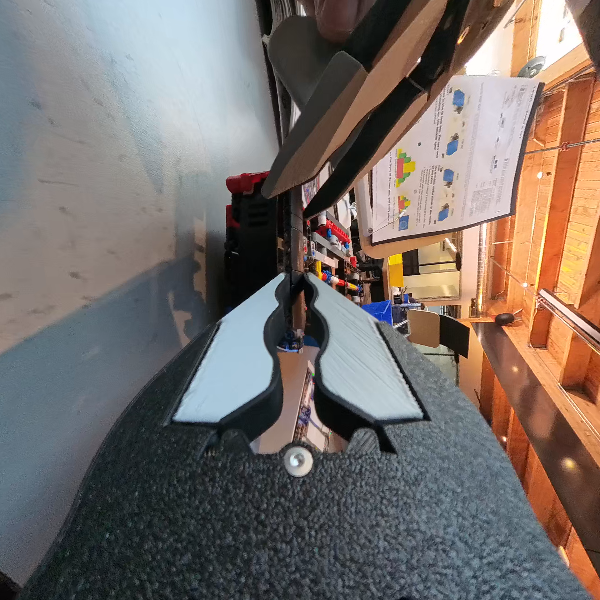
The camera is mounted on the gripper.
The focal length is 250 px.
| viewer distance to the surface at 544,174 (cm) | 463 |
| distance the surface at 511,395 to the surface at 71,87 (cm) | 607 |
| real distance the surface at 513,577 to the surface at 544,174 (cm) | 683 |
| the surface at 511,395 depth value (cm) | 446 |
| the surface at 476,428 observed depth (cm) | 6 |
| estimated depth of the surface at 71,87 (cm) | 11 |
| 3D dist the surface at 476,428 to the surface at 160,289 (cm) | 16 |
